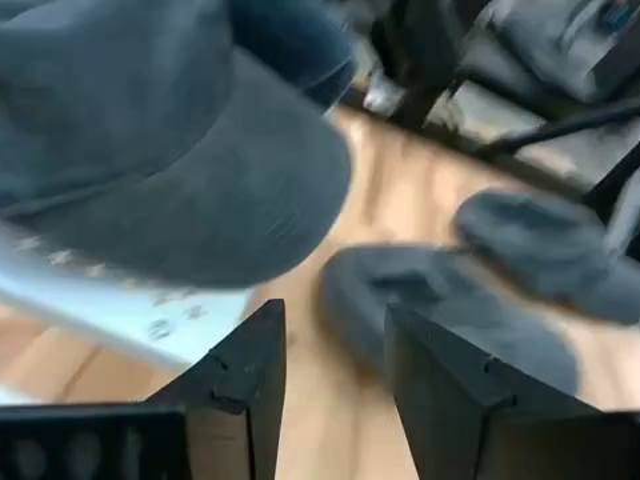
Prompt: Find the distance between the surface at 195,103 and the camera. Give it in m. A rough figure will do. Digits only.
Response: 0.18

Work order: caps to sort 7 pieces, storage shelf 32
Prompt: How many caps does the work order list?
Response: 7 pieces

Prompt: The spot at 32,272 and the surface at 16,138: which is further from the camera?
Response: spot at 32,272

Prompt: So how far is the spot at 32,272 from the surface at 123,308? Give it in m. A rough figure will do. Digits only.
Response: 0.04

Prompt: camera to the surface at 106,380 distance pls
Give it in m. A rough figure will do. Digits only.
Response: 0.31

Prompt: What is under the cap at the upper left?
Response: A pale, light-blue flat object with small markings is under that cap.

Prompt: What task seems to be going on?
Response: The gripper seems to be moving in to pick up or sort dark grey caps.

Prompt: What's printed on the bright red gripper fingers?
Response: The gripper fingers are black, not red.

